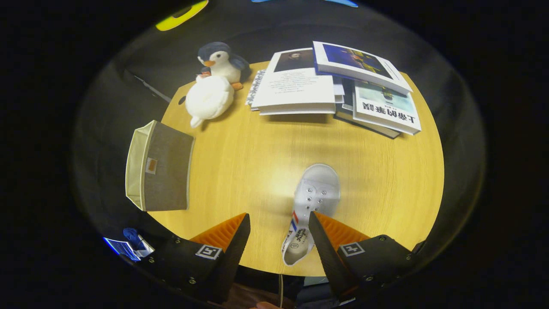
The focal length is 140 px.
- How far is the fabric storage box at pixel 165,171 from me, looking through this camera?
(A) 28 cm (B) 43 cm
- A
- How far is the books at pixel 334,85 from me, looking through this camera?
(A) 11 cm (B) 23 cm
- B
- How far is the wooden table at pixel 257,154 from me, looking through this camera?
(A) 57 cm (B) 11 cm (C) 19 cm (D) 33 cm
- D
- How far is the white shoe at pixel 315,201 from me, looking through this camera?
(A) 10 cm (B) 15 cm (C) 7 cm (D) 24 cm
- D
- How far is point 207,225 from me, looking through this camera?
(A) 53 cm (B) 11 cm (C) 32 cm (D) 19 cm
- C
- How far is point 287,95 from me, looking through this camera?
(A) 93 cm (B) 47 cm (C) 182 cm (D) 24 cm
- D
- Between point 334,218 and point 203,131, which is further from where the shot was taken?
(A) point 203,131 (B) point 334,218
- A
- need distance the white shoe at pixel 315,201 to the books at pixel 334,85
(A) 12 cm (B) 26 cm
- B
